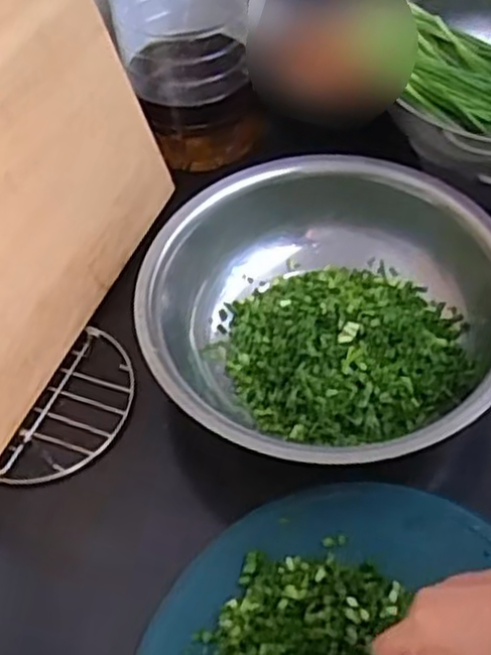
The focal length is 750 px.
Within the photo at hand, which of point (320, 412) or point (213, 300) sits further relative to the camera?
point (213, 300)

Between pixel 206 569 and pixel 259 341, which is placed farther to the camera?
pixel 259 341

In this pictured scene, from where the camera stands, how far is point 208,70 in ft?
2.734

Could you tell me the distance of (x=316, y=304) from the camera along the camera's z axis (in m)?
0.724

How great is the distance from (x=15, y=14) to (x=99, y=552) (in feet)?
1.534

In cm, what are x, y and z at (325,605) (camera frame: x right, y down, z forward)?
(5.9, 20.1, 57.2)

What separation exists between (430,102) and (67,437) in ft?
1.563

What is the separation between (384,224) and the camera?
30.93 inches

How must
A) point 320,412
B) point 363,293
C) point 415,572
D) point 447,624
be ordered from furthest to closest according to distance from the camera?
point 363,293, point 320,412, point 415,572, point 447,624

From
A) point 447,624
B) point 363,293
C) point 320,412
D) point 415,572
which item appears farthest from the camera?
point 363,293

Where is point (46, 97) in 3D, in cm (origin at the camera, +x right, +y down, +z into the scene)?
(-18.4, -21.3, 68.1)

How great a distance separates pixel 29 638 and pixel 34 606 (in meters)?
0.024

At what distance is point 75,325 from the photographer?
0.765 metres

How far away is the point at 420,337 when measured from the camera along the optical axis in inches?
28.01

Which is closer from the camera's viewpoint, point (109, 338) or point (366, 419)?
point (366, 419)

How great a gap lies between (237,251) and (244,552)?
306 millimetres

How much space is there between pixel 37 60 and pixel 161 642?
49.8 centimetres

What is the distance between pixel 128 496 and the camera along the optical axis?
0.693 meters

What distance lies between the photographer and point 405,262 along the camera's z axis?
78.7cm

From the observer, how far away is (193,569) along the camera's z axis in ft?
2.073

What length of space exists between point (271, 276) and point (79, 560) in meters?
0.339

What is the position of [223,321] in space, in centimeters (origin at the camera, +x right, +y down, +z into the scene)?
(-2.3, -0.7, 77.9)

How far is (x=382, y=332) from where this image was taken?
695 millimetres
